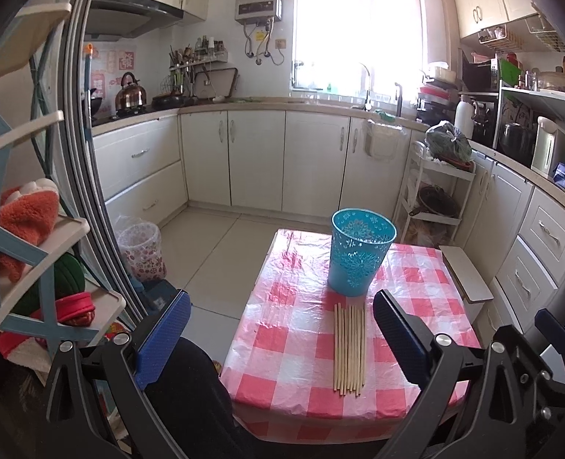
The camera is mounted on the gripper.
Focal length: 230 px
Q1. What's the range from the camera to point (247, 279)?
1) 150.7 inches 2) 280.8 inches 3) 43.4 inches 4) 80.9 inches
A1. 3) 43.4 inches

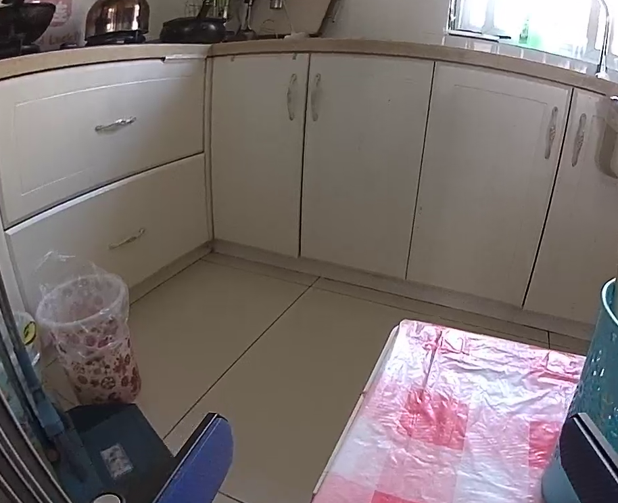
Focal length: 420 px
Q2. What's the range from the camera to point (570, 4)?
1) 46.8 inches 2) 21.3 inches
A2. 1) 46.8 inches

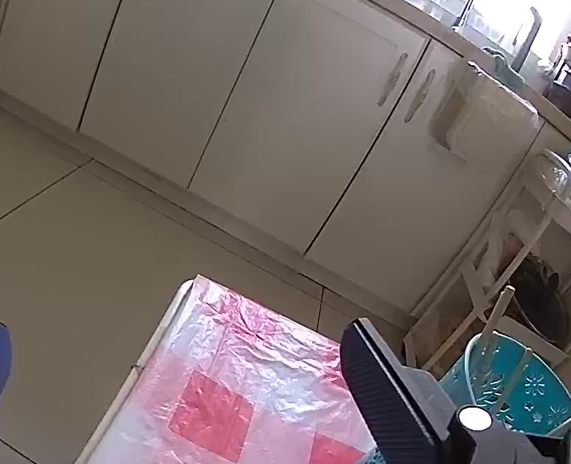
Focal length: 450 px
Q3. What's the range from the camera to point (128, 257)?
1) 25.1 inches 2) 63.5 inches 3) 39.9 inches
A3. 3) 39.9 inches

